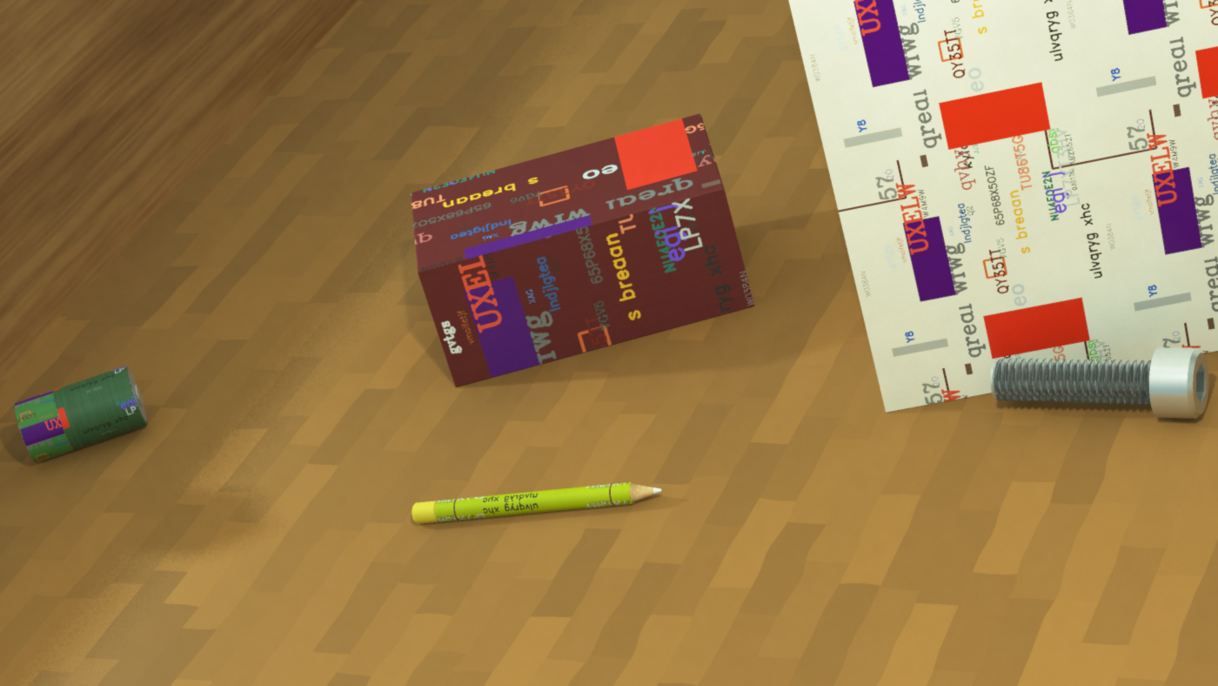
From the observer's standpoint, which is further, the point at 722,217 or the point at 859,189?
the point at 722,217

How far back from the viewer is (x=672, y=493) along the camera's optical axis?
4.130ft

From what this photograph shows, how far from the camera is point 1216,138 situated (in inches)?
46.80

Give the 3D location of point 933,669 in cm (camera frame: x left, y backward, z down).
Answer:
(-13.1, -110.6, 13.2)

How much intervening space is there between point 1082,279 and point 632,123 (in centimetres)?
42.4

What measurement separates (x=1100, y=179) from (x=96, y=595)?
0.510 metres

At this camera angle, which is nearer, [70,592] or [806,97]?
[70,592]

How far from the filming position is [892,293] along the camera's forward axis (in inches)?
48.67

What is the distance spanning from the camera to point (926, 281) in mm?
1232

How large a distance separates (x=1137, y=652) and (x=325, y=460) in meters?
0.449

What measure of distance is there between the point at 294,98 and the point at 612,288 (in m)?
0.441

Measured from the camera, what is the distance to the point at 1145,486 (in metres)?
1.174

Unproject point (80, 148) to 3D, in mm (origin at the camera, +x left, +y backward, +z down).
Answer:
(324, -1677, -119)

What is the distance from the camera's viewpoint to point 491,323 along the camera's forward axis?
1.369 meters

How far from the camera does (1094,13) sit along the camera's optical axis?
1.160 meters

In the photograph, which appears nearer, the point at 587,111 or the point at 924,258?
the point at 924,258

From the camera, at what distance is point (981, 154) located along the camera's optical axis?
3.928ft
